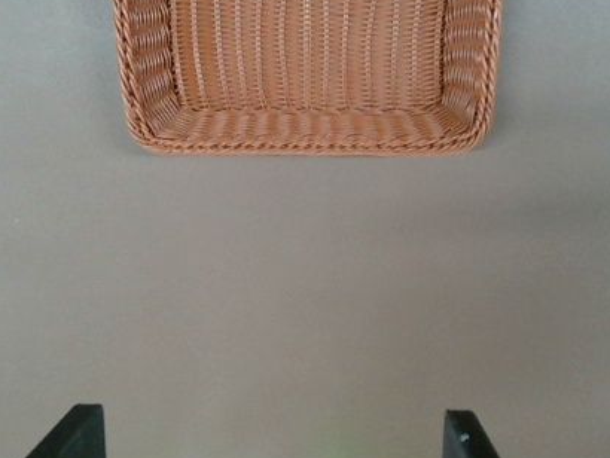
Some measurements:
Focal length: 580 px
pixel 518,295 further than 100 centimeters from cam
No.
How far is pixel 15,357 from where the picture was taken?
Approximately 0.686 meters.
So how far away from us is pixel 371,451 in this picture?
The camera is 0.718 meters from pixel 371,451.
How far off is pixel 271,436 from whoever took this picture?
Approximately 0.713 meters.
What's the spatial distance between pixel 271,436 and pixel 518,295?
Looks like 0.342 meters.
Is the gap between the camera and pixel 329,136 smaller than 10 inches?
No.
